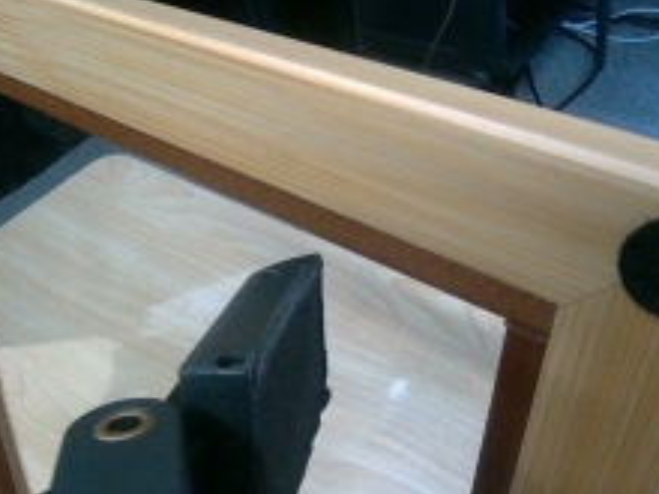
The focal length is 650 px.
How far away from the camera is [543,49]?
166.5 cm

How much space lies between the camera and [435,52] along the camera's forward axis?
5.110 ft

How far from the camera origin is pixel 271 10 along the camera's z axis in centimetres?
140.0

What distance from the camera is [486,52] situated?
1.490 metres

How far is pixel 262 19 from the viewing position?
139.1cm

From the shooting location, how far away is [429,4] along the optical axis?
4.783ft

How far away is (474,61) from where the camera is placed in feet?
4.997

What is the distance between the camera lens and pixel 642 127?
1.377 meters

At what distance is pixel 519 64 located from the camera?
1.519 meters
